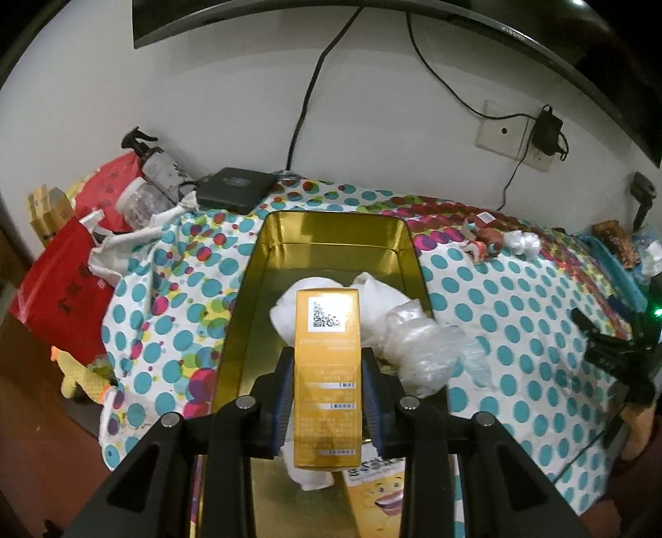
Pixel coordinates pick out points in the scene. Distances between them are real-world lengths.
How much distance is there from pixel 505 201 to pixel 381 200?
0.256 m

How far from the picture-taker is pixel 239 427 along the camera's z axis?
63mm

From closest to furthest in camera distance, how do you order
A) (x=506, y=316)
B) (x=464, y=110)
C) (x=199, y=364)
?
(x=199, y=364) → (x=506, y=316) → (x=464, y=110)

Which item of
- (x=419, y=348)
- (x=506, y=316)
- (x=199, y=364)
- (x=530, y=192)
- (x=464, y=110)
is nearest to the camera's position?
(x=419, y=348)

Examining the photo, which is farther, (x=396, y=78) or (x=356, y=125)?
(x=356, y=125)

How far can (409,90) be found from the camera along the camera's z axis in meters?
0.276

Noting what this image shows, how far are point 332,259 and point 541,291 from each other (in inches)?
12.35

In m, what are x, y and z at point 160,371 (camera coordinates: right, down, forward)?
(-0.163, 0.084, 0.201)

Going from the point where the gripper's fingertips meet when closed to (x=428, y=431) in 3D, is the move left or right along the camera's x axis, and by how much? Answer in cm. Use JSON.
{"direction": "right", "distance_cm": 2.9}

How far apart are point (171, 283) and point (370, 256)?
0.810 ft

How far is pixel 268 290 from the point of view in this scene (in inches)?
10.24

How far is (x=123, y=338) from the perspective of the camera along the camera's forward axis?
0.235 meters

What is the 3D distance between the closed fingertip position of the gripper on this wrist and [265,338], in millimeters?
111

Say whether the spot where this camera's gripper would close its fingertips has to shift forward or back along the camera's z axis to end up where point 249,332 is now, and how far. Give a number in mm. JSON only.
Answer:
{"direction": "forward", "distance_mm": 94}

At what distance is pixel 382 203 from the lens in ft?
1.254

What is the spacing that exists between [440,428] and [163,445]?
80mm

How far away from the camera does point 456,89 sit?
25.6 centimetres

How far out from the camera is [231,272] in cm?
28.2

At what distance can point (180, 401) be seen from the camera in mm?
185

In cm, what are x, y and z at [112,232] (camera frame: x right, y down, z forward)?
(-34.8, -8.6, 29.5)

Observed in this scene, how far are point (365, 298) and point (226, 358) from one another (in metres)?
0.113

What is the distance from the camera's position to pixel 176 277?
0.278m

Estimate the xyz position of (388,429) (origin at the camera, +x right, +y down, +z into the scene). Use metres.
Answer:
(0.019, 0.043, 0.066)

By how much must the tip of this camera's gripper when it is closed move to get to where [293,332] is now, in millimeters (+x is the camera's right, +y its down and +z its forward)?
(-26, 1, 62)

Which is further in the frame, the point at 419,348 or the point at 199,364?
the point at 199,364

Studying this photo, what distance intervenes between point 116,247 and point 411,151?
1.573 feet

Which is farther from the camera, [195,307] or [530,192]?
[530,192]
